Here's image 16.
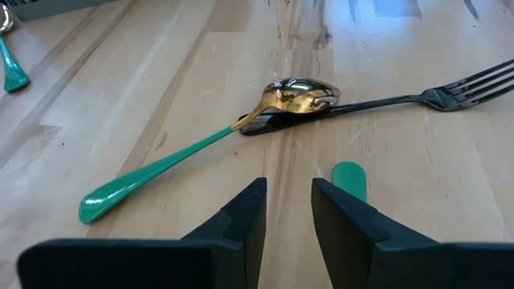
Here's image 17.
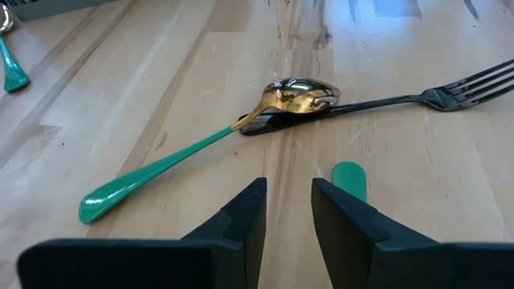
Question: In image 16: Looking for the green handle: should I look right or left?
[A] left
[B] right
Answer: B

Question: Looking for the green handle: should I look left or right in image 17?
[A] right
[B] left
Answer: A

